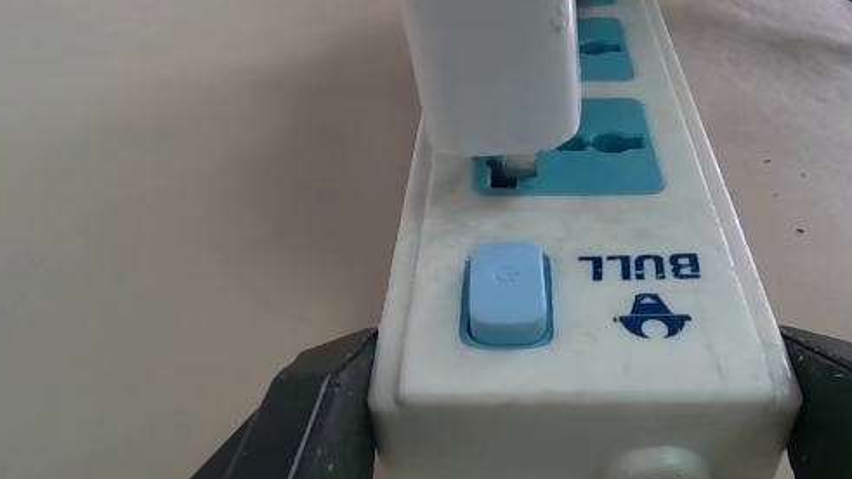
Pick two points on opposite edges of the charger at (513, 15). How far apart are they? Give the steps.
Physical span ≈ 2.2 cm
Edges: (404, 23), (575, 11)
Span in pixels = √((575 − 404)² + (23 − 11)²) = 171 px
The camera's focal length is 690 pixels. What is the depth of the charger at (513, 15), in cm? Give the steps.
Depth = focal length × physical span / span in pixels = 690 × 2.2 / 171 = 8.9 cm
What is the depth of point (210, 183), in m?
0.163
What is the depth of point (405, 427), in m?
0.089
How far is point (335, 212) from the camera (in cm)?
15.8
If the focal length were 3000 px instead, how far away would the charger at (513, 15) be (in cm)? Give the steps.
Depth = focal length × physical span / span in pixels = 3000 × 2.2 / 171 = 38.6 cm
